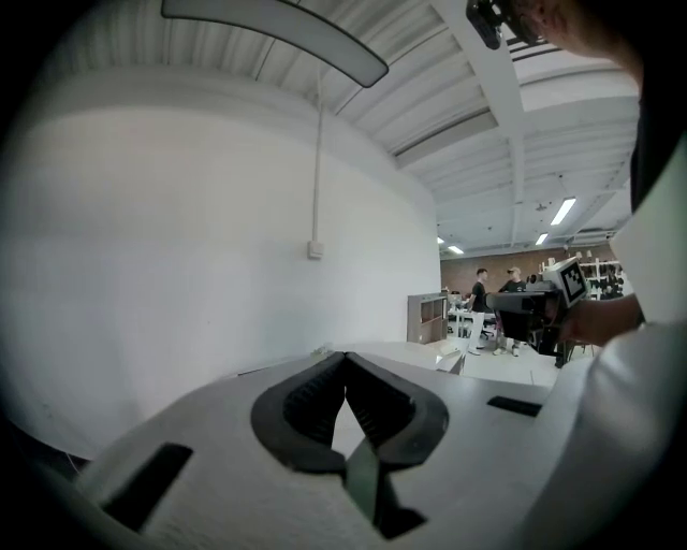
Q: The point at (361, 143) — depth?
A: 49.6 inches
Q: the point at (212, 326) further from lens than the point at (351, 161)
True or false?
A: false
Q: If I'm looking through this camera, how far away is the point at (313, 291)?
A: 35.4 inches
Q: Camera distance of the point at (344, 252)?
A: 41.4 inches
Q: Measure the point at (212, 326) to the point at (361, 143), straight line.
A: 69.1 inches
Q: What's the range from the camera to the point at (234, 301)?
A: 25.2 inches
